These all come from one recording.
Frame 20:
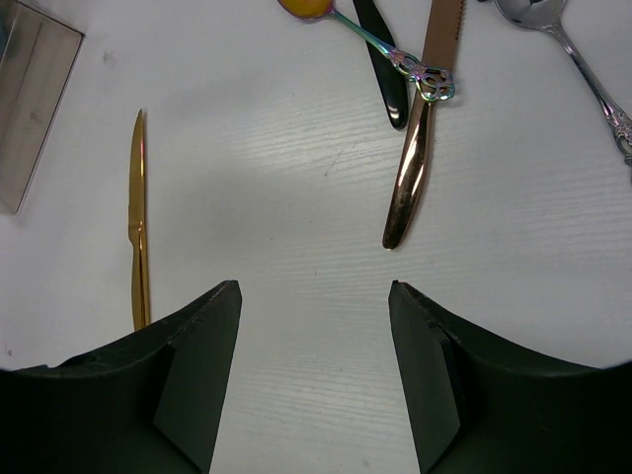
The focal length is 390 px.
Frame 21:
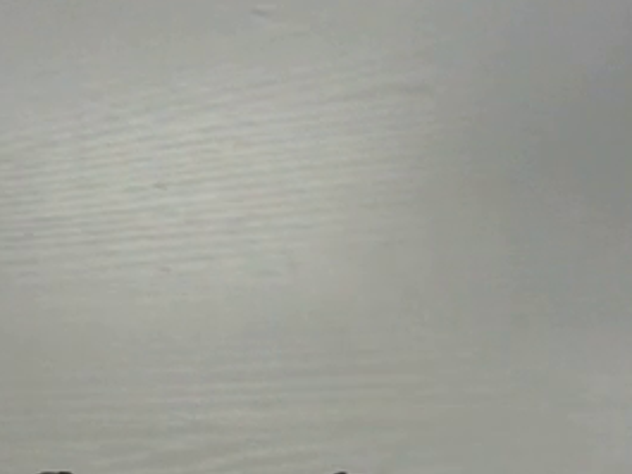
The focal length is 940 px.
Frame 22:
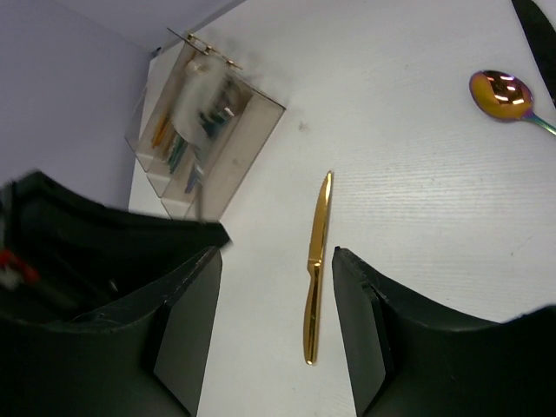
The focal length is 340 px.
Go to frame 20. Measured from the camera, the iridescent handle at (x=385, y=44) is 24.2cm away.
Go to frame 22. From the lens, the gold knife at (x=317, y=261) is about 39.1cm away.
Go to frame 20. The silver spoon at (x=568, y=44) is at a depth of 20.3cm.
